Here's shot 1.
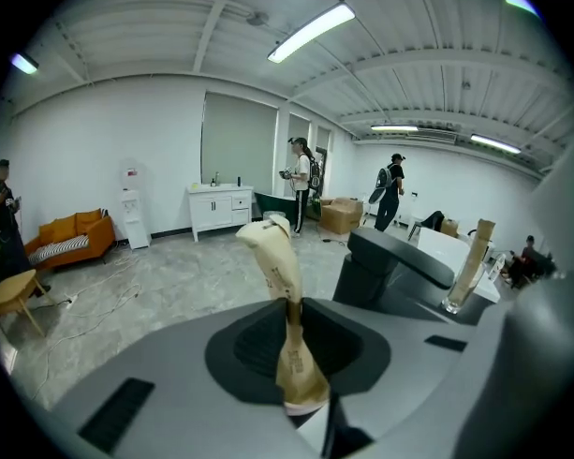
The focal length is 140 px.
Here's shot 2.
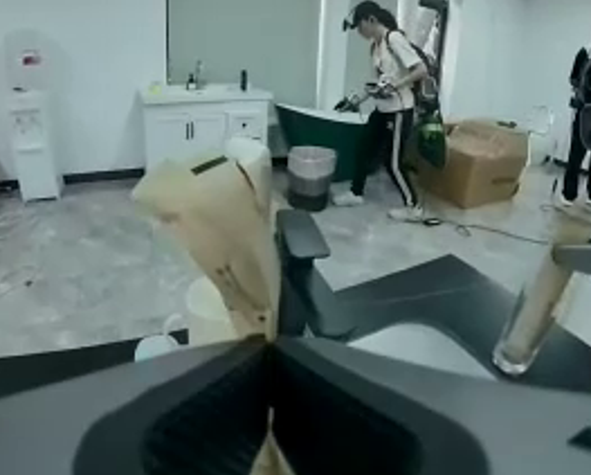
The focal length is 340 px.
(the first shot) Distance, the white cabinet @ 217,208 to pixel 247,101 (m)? roughly 2.26 m
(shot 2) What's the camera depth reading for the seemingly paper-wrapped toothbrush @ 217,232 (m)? roughly 0.10 m
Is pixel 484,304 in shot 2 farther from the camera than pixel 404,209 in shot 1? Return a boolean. false
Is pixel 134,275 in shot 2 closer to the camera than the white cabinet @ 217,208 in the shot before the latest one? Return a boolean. true
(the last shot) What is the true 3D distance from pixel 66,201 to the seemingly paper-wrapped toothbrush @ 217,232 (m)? roughly 2.86 m
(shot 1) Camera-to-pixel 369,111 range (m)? roughly 2.55 m
